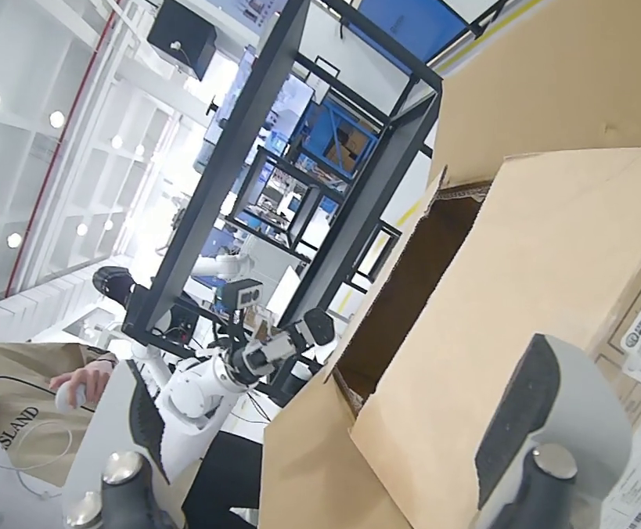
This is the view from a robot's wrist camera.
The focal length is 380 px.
Which is closer to the camera if you compare the surface at (431, 251) and the surface at (430, 114)? the surface at (431, 251)
When you look at this photo, can you tell me which of the two, the surface at (448, 12) or the surface at (534, 310), is positioned farther away from the camera that took it? the surface at (448, 12)
how far is the surface at (534, 310) from the surface at (494, 440) in real life
Use cm. 13.0 centimetres
Distance between the surface at (431, 251) and the surface at (279, 345) please
Use cm. 25.4 centimetres
Tell me the distance from the viewpoint to the surface at (279, 345). Use cm. 54.2 centimetres
Where along the depth axis is the surface at (441, 34), counting from the camera? Use cm. 337.5 centimetres
